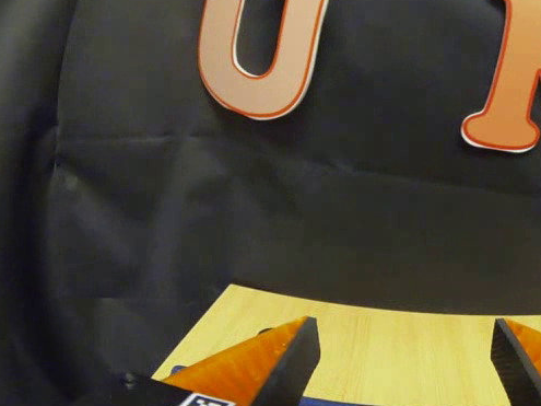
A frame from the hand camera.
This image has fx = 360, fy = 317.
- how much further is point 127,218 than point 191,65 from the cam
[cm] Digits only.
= 18.4
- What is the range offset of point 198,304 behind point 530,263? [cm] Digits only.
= 34.7
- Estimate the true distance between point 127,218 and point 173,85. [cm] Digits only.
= 34.5
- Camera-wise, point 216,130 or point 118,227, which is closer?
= point 216,130
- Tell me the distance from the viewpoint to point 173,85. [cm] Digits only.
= 59.7
